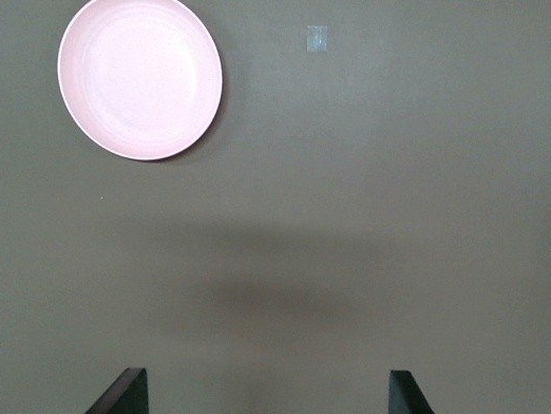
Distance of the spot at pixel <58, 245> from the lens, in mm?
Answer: About 576 millimetres from the camera.
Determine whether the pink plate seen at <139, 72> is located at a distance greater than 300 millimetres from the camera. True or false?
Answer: true
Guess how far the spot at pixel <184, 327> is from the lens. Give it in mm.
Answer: It's about 586 millimetres away.
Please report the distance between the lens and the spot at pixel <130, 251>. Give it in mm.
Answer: It's about 572 millimetres away.
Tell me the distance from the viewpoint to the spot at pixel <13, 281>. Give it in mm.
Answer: Looks like 588 millimetres.
